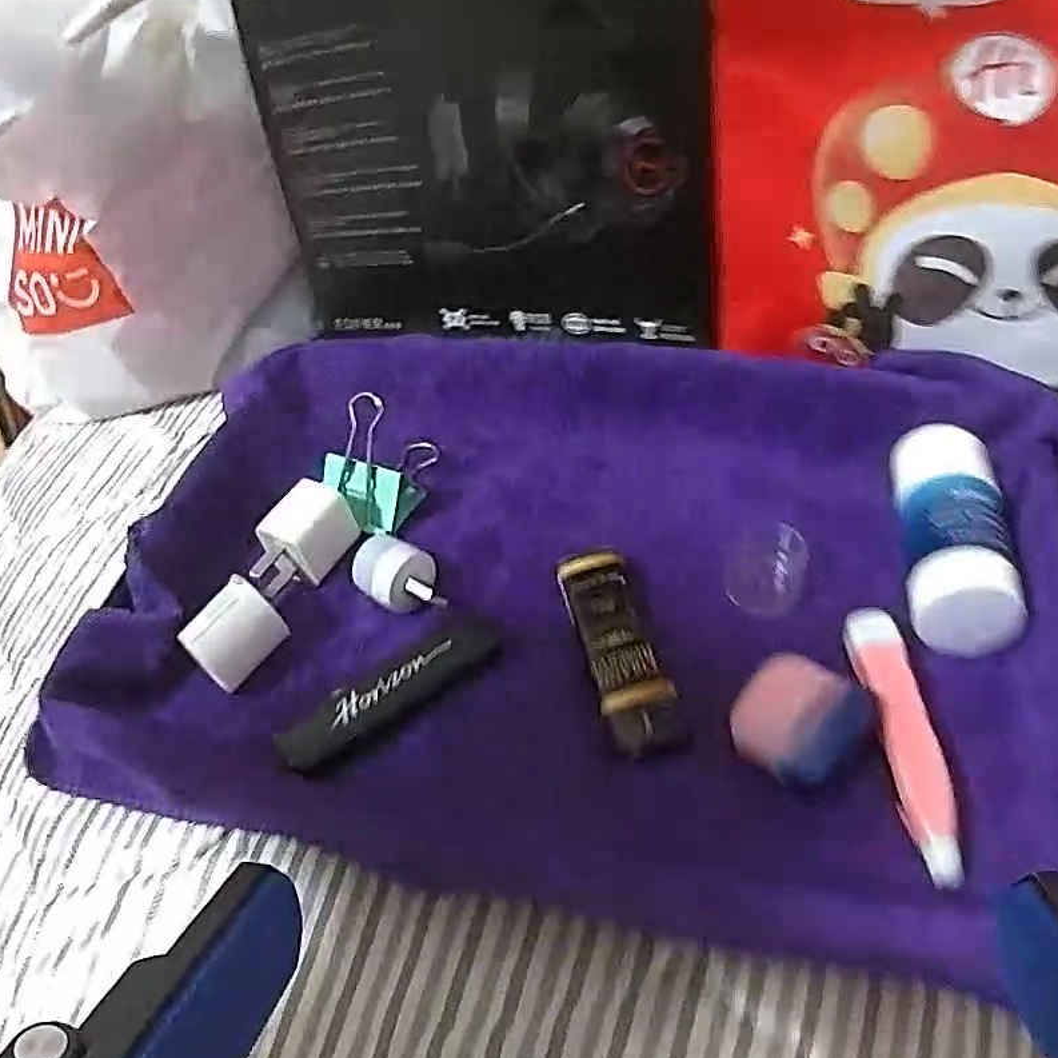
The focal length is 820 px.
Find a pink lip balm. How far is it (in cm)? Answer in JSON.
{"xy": [801, 721], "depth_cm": 22.4}
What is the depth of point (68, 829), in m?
0.240
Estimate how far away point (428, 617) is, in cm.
27.8
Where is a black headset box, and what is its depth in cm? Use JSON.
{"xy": [474, 59], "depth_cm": 26.0}
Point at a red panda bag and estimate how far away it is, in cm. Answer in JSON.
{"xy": [1030, 34], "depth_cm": 19.4}
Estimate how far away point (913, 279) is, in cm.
27.7
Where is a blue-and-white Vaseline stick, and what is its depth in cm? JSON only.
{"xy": [955, 529], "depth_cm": 24.2}
